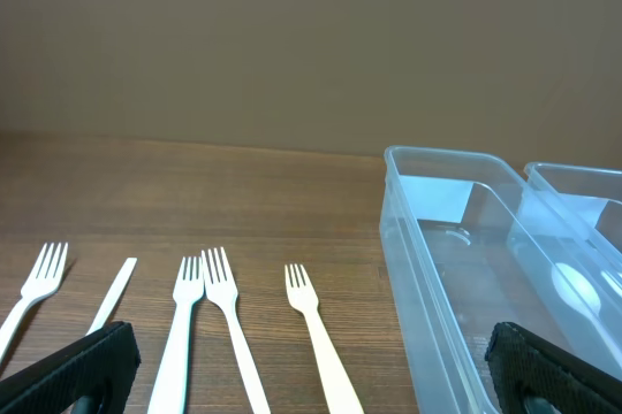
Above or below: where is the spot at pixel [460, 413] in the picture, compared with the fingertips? The spot at pixel [460, 413] appears below the fingertips in the picture.
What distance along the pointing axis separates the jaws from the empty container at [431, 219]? Approx. 33.0 centimetres.
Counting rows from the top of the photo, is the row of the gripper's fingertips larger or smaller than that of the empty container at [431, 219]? The row number is larger for the gripper's fingertips.
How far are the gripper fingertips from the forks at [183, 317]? Estimated at 24.6 centimetres.
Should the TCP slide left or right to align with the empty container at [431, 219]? Right for the empty container at [431, 219].
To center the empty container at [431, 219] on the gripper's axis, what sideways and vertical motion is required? You'd move 13.9 centimetres right and 13.9 centimetres down.
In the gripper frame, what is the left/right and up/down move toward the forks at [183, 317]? It's 10.9 centimetres left and 14.5 centimetres down.
